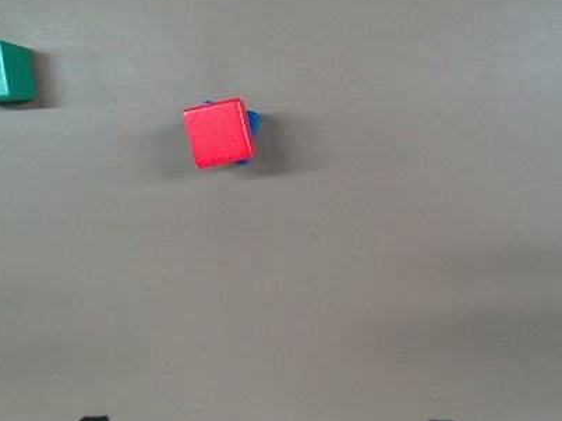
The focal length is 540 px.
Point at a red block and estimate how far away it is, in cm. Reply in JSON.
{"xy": [219, 133], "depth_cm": 45.0}
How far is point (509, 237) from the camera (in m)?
0.566
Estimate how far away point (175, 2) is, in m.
0.517
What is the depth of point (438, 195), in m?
0.557
